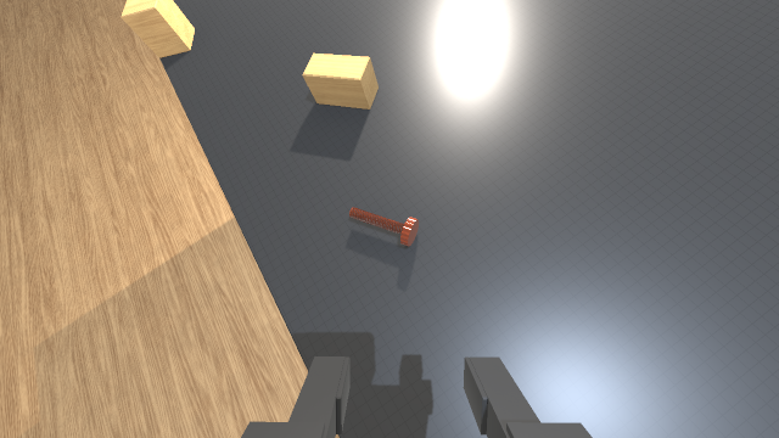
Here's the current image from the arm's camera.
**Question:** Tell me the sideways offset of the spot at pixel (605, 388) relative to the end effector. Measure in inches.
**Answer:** right by 6.5 inches

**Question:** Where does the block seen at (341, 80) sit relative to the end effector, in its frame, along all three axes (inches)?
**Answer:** left by 2.4 inches, then up by 7.9 inches, then forward by 11.0 inches

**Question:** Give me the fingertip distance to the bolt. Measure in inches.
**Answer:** 7.5 inches

